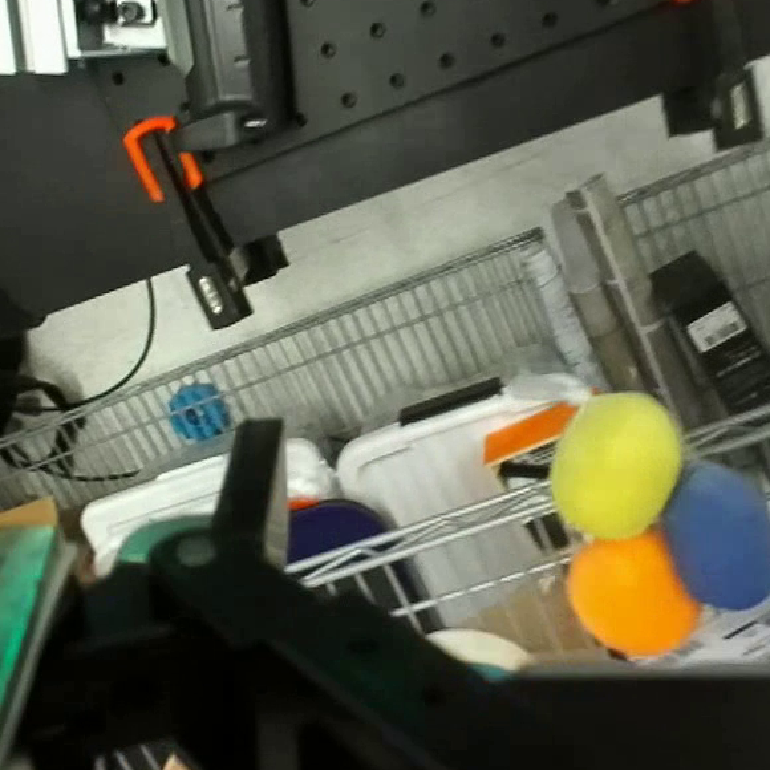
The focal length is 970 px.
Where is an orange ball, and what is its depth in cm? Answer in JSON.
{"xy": [632, 606], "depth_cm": 54.1}
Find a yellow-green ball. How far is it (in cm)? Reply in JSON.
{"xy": [621, 442], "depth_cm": 51.8}
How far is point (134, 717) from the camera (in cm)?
11.7
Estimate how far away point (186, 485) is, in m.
1.088
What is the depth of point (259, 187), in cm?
50.2
